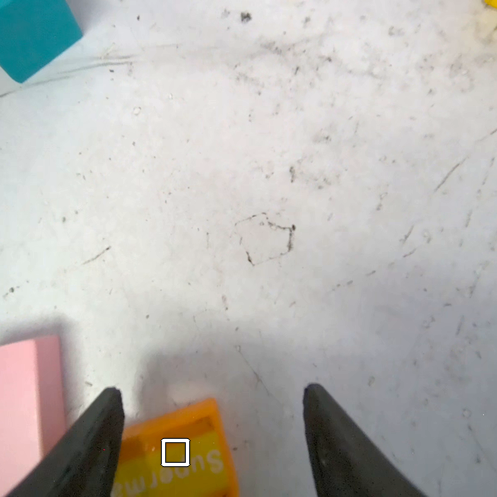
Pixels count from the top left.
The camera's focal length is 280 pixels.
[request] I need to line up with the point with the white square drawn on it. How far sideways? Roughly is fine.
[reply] 1 centimetre left
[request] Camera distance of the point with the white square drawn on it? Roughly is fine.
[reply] Approx. 9 centimetres
